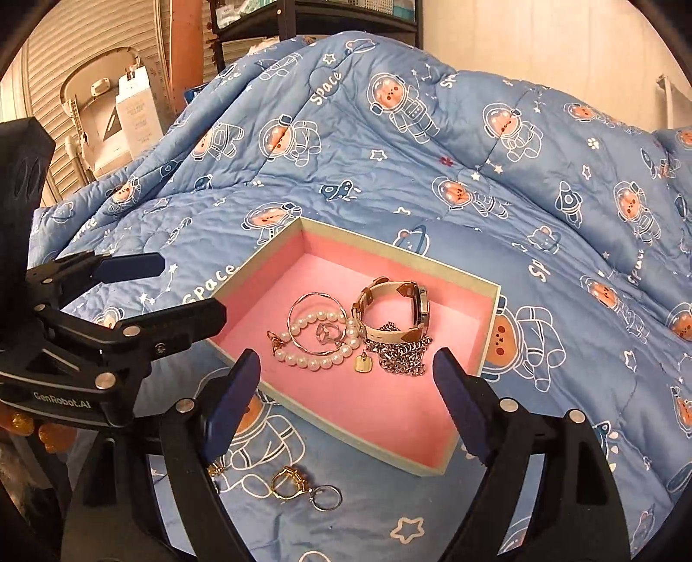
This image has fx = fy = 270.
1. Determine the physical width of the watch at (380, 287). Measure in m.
Something like 0.061 metres.
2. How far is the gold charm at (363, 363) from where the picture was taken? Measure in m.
Looks like 0.201 metres.
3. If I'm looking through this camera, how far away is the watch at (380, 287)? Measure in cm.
Around 22.7 centimetres.
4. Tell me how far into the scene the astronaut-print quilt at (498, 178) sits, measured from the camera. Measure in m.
It's roughly 0.343 metres from the lens.
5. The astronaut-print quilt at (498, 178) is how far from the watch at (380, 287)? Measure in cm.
Estimated: 28.8 centimetres.
